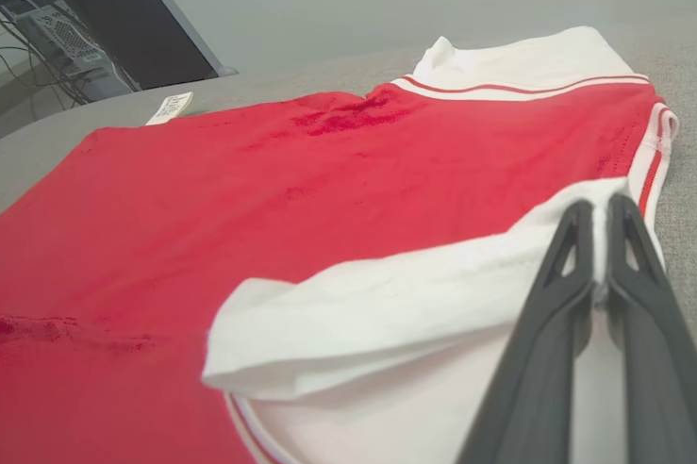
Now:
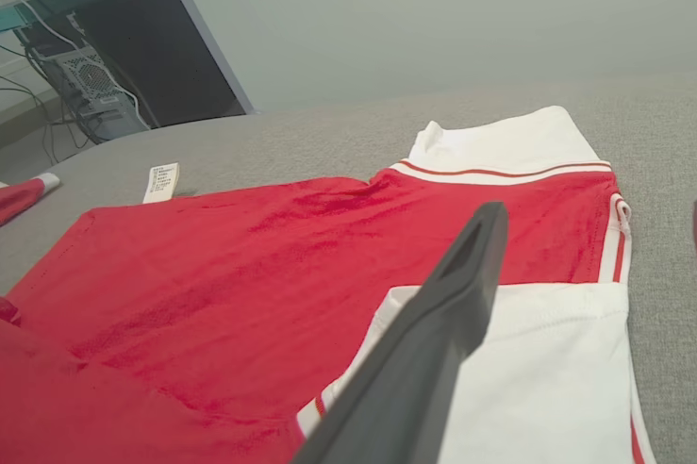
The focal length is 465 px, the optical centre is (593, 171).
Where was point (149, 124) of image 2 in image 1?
[131, 87]
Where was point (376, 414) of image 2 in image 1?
on the gripper
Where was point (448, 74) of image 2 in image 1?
[430, 24]
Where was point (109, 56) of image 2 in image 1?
[80, 10]
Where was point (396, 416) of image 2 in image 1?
on the gripper
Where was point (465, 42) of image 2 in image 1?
out of view
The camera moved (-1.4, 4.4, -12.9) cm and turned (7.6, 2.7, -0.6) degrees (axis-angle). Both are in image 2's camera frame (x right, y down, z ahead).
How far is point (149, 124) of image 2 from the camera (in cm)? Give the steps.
Same point in image 1: (131, 87)
Lens distortion: too large to triangulate
Depth by eye: about 133.3 cm
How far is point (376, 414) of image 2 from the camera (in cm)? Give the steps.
Same point in image 1: it moves with the camera, so can't triangulate
Depth by eye: about 6.0 cm
